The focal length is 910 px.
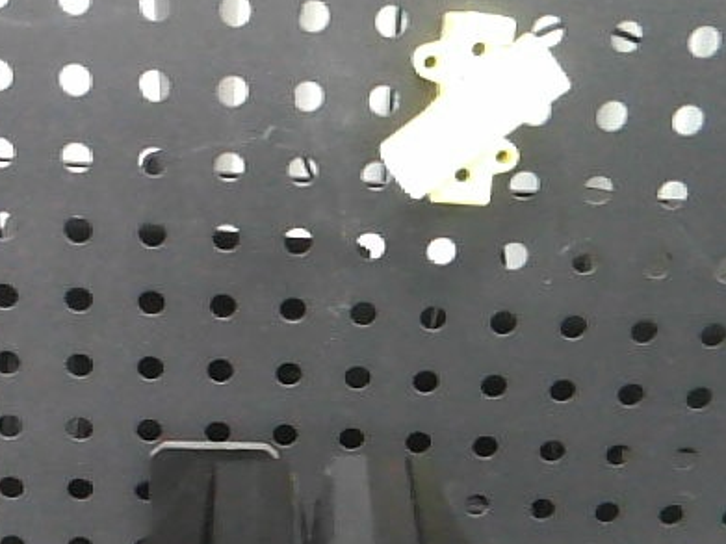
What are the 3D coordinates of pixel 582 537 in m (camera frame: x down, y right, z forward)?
(0.063, 0.052, 0.222)

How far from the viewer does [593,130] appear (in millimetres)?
191

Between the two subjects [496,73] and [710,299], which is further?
[710,299]

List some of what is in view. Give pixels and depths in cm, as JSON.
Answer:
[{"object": "pale yellow fitting", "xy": [474, 112], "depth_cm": 15.6}]

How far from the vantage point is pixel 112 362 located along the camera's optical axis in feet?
0.656

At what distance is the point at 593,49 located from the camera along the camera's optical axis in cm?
18.6

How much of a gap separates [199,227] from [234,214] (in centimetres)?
1.3

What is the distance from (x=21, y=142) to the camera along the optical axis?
0.183m

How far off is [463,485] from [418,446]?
0.060 ft

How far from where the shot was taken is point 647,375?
210 mm

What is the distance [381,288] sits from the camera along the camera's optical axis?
0.200 metres

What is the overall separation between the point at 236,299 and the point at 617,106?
9.1cm

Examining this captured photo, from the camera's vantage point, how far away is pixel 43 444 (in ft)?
0.658

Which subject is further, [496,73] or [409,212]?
[409,212]

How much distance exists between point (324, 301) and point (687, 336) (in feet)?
0.264

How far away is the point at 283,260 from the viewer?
20.6 centimetres

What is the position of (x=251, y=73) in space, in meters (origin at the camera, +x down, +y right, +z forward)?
(-0.042, -0.023, 0.191)
